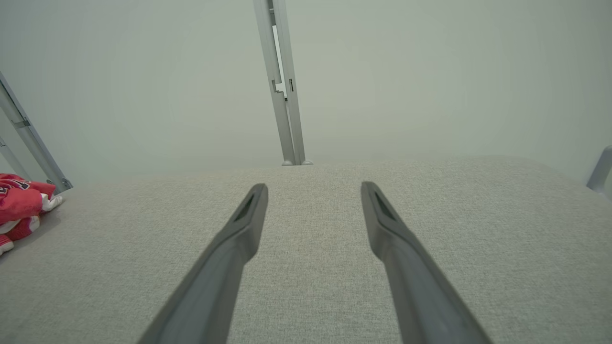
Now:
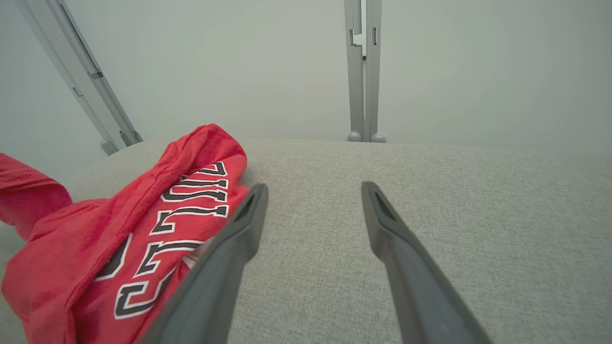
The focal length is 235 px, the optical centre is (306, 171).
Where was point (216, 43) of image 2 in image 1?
[155, 91]
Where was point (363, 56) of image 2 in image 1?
[285, 98]
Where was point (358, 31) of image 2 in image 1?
[279, 81]
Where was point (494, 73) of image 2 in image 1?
[380, 108]
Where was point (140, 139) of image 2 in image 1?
[71, 186]
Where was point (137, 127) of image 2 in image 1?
[67, 174]
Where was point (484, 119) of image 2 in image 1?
[381, 142]
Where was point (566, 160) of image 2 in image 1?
[416, 163]
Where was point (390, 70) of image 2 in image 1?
[307, 110]
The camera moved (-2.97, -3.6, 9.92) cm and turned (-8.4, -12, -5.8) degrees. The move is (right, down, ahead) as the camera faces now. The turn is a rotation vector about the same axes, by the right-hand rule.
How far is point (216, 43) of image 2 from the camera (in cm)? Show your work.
In image 1: (155, 91)
Lens distortion: small
Without the rotation = (155, 91) rotated by (8.4, 12, 5.8) degrees = (220, 49)
Disparity in y = 49 - 43 = 6 px, too small to triangulate
Depth by eye ≈ 68.2 cm
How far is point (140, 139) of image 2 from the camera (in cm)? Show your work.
In image 1: (71, 186)
Lens distortion: too large to triangulate
Depth by eye ≈ 107.5 cm
